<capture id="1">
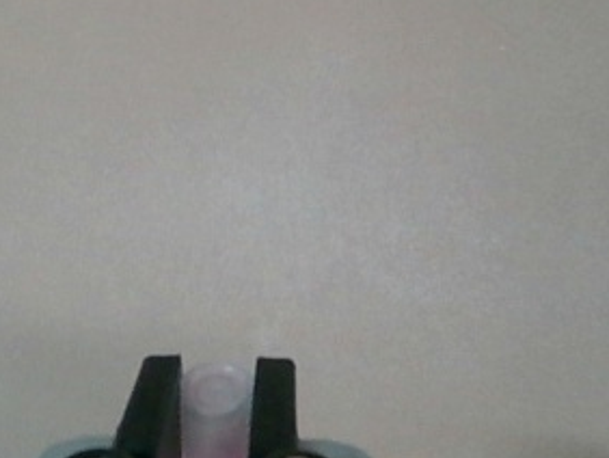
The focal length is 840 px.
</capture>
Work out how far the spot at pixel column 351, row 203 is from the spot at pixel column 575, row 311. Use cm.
~9.6 cm
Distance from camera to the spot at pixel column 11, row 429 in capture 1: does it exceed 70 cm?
no
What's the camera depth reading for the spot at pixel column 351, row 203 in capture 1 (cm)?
~34.9 cm
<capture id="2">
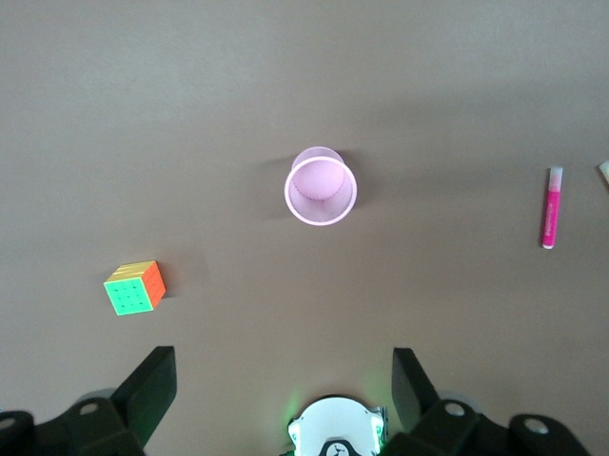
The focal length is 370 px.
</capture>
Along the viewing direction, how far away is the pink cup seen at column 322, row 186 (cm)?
~54.9 cm
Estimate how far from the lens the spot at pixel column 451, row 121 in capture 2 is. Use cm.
~52.7 cm
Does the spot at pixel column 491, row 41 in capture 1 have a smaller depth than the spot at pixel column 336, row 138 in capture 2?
yes
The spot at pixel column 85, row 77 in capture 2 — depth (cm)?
~50.4 cm
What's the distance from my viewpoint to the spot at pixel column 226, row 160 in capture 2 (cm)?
~54.6 cm
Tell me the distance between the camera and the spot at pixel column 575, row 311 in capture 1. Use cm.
~31.3 cm
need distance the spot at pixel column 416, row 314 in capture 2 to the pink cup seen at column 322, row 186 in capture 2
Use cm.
~28.9 cm
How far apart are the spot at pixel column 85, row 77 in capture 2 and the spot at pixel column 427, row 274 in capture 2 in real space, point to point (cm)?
~59.1 cm
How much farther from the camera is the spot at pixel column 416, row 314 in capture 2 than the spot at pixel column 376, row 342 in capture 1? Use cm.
30.8 cm
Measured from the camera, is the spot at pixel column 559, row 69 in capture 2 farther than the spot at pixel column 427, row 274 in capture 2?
no
